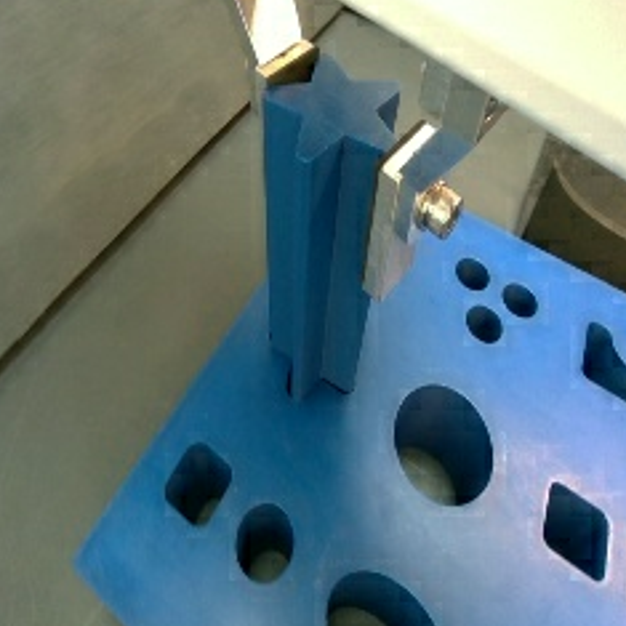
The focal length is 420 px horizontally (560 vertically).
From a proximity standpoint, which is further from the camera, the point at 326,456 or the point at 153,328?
the point at 153,328

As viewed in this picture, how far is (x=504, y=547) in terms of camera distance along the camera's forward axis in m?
0.164

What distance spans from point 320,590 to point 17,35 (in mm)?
304

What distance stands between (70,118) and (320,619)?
11.05 inches

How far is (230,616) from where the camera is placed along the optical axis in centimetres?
14.8

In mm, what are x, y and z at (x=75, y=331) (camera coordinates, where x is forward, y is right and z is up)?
(264, -152, -9)

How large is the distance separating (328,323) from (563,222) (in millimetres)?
181

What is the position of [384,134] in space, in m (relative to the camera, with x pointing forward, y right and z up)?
(0.118, 0.020, 0.038)

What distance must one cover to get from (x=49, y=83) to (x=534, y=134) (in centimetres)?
40.5

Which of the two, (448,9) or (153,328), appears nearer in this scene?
(448,9)

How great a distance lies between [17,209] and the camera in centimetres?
25.5

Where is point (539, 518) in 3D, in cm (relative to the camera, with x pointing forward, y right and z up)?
(17.0, 9.2, -6.3)

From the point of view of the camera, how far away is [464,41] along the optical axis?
0.238 ft

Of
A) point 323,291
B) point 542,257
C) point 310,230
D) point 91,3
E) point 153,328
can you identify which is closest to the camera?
point 310,230

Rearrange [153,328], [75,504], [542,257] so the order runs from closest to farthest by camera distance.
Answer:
[75,504] → [542,257] → [153,328]

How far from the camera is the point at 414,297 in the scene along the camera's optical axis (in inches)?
8.79

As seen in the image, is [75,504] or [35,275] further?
[35,275]

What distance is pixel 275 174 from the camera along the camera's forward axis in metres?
0.136

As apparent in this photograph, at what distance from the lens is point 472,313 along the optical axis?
0.735 ft

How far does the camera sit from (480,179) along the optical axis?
1.169ft

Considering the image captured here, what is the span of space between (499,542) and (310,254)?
0.378 ft

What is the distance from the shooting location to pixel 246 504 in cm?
16.8

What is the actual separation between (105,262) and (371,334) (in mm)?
199
